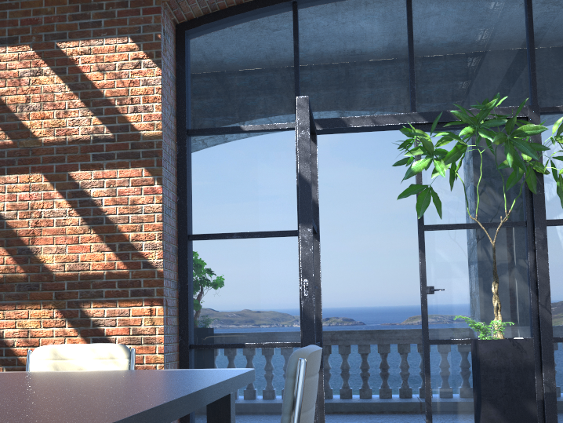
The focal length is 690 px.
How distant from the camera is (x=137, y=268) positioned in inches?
191

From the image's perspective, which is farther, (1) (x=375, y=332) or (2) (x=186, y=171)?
(1) (x=375, y=332)

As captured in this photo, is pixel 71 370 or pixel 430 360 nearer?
pixel 71 370

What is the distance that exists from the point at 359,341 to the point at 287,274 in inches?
135

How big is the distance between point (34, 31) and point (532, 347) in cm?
412

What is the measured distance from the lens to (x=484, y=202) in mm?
5118

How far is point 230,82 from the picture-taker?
550cm

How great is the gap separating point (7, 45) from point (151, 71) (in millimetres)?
1145

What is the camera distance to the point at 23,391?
1971mm

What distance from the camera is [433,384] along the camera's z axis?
4944 millimetres

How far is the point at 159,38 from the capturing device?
16.8ft

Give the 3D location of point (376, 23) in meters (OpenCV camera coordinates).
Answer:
(0.72, -1.42, 5.44)

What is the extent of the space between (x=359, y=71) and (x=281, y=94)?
2.01 feet

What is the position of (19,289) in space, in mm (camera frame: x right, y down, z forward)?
(-1885, 557, 4923)

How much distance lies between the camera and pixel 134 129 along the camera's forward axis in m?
5.02

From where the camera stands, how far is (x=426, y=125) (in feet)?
17.1

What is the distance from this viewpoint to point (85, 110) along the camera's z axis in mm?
5087

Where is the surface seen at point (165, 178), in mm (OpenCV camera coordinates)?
(-836, -234, 5003)

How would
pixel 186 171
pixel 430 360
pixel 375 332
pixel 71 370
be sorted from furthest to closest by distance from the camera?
pixel 375 332, pixel 186 171, pixel 430 360, pixel 71 370

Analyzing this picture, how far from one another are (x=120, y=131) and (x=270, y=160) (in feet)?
3.73

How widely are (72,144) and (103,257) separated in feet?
2.82

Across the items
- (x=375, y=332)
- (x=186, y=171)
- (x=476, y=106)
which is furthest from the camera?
(x=375, y=332)
